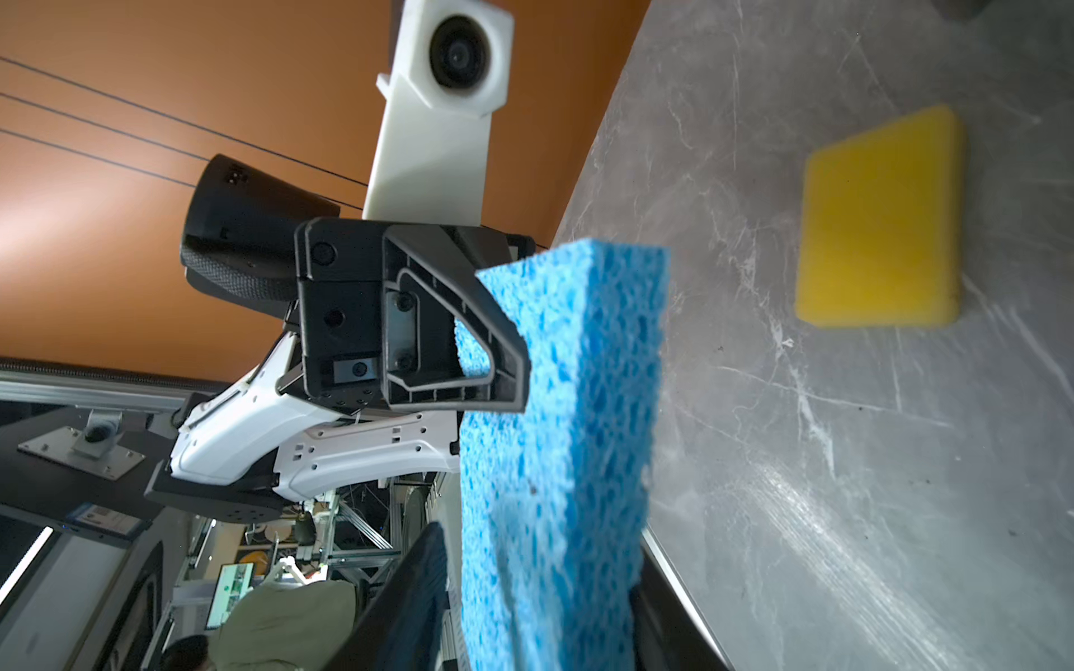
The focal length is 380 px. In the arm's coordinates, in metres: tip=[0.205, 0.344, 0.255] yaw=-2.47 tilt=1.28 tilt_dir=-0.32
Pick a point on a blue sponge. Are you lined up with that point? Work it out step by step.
Blue sponge: at (554, 492)
Where the gripper would land if lowered straight down: (520, 540)
Error right in the image: about 0.030 m
Error up in the image: about 0.008 m
Image right, in the arm's axes = (cos(yaw), sin(yaw)) = (cos(-2.47), sin(-2.47)) = (-0.783, -0.622)
Image up, in the arm's axes = (-sin(yaw), cos(yaw)) = (0.622, -0.783)
Move = error right * image right + error up * image up = 0.030 * (-0.783, -0.622) + 0.008 * (0.622, -0.783) = (-0.019, -0.025) m
Target = tip + move = (0.205, 0.344) + (-0.019, -0.025) = (0.186, 0.319) m
Length of the move = sqrt((-0.019)^2 + (-0.025)^2) = 0.031 m
Lined up (within 0.02 m)? 0.031 >= 0.02, so no
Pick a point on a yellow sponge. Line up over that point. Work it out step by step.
Yellow sponge: at (881, 206)
Where the gripper would land if lowered straight down: (520, 540)
Error right in the image: about 0.051 m
Error up in the image: about 0.157 m
Image right, in the arm's axes = (cos(yaw), sin(yaw)) = (cos(-2.47), sin(-2.47)) = (-0.783, -0.622)
Image up, in the arm's axes = (-sin(yaw), cos(yaw)) = (0.622, -0.783)
Move = error right * image right + error up * image up = 0.051 * (-0.783, -0.622) + 0.157 * (0.622, -0.783) = (0.058, -0.155) m
Target = tip + move = (0.205, 0.344) + (0.058, -0.155) = (0.263, 0.189) m
Length of the move = sqrt(0.058^2 + (-0.155)^2) = 0.165 m
Lined up to begin with (within 0.02 m)? 0.165 >= 0.02, so no
